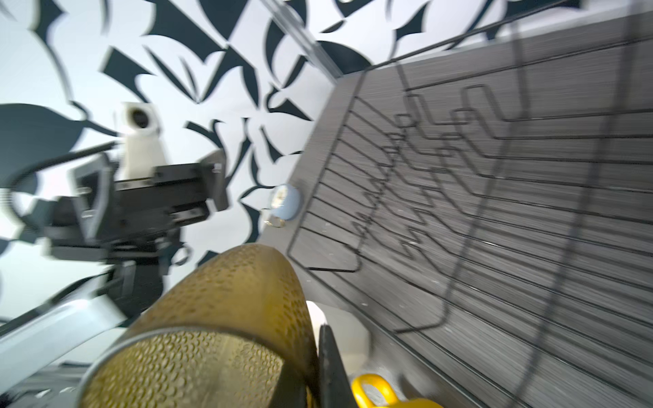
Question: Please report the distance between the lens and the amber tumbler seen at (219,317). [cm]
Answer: 6.5 cm

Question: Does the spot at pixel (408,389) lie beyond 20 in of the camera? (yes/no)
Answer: no

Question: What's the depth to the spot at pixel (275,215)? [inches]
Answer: 23.2 in

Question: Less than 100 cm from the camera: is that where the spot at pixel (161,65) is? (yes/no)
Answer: yes

